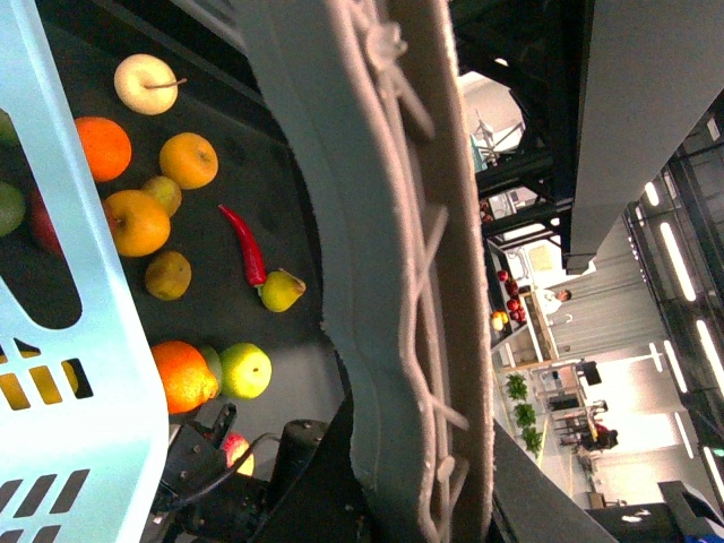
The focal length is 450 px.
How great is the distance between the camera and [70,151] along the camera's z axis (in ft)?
0.64

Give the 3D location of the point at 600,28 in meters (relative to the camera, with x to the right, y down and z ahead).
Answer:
(0.144, -0.148, 0.268)

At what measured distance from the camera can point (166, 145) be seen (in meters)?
0.64

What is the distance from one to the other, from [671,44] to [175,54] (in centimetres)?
63.6

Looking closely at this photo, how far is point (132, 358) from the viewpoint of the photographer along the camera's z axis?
226 millimetres

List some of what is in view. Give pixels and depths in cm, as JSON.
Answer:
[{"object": "yellow-green pear", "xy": [281, 290], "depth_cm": 77.6}, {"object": "red chilli", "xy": [246, 242], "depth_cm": 76.6}, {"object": "green apple", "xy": [246, 369], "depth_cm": 62.4}]

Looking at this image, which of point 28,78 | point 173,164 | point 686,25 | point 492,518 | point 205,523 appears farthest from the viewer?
point 173,164

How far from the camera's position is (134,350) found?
225 millimetres

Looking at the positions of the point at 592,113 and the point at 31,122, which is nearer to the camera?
the point at 31,122

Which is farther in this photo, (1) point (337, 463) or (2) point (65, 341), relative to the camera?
(2) point (65, 341)

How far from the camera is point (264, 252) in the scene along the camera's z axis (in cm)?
83.6

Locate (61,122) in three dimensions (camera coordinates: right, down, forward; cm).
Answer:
(-13.0, -6.6, 19.3)

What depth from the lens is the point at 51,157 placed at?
0.640 feet

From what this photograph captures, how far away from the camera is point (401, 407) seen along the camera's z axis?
61 mm

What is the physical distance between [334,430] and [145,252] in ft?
1.76

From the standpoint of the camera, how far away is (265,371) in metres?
0.65

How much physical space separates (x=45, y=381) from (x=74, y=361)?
0.081 feet

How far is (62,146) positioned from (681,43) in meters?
0.36
